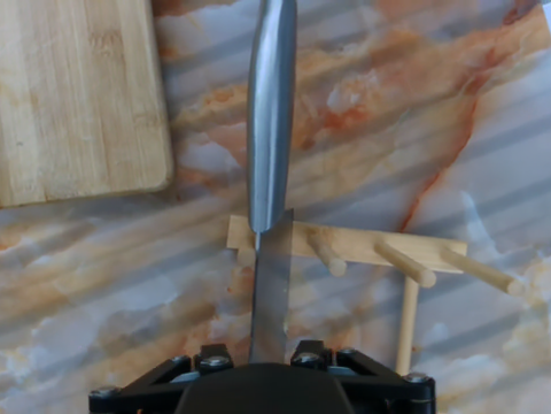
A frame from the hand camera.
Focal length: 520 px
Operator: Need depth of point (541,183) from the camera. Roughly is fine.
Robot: approx. 36 centimeters
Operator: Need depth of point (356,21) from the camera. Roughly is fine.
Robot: approx. 35 centimeters
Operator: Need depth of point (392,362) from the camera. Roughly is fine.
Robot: approx. 36 centimeters
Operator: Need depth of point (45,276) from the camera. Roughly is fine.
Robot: approx. 34 centimeters
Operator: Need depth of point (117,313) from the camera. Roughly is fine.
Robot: approx. 35 centimeters
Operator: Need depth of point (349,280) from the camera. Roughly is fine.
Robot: approx. 36 centimeters
